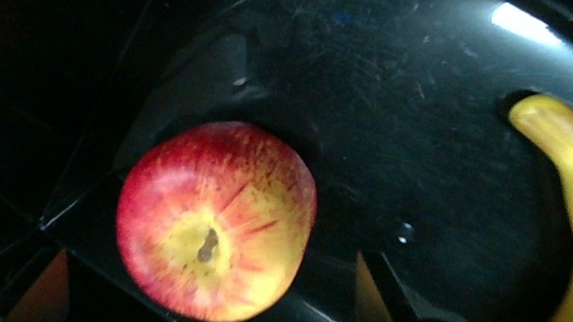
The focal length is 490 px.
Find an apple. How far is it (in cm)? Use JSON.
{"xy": [216, 221], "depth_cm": 15.8}
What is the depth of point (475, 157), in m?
0.202
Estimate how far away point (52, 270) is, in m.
0.140
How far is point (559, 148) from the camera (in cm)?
17.7
